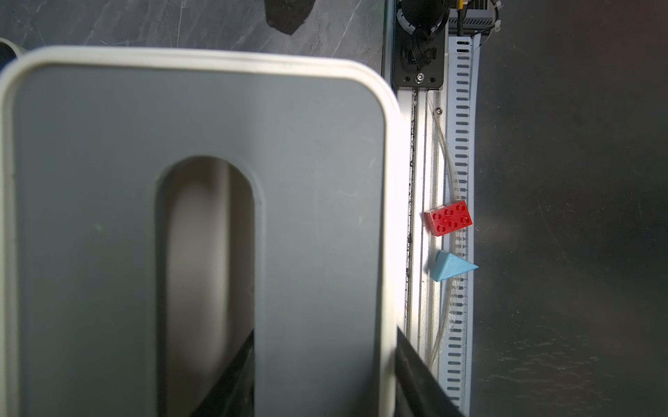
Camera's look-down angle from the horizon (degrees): 89
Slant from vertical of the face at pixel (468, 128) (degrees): 90
